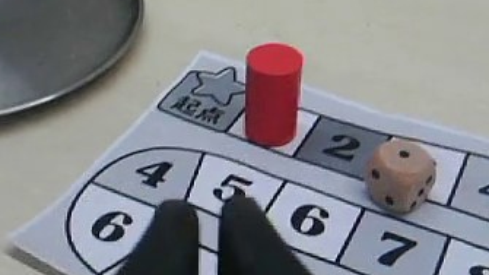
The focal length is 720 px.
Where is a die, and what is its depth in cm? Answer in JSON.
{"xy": [402, 167], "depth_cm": 38.8}
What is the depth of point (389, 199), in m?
0.396
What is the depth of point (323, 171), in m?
0.429
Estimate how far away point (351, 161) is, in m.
0.437
